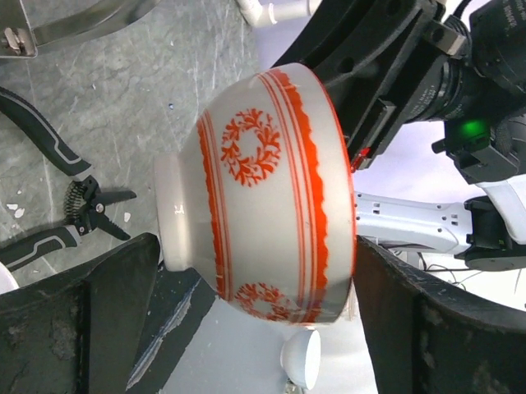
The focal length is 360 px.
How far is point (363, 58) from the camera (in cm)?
17.0
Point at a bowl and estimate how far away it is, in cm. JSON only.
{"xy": [255, 188], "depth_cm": 11.3}
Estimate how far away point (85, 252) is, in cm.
31.3
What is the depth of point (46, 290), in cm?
8.4
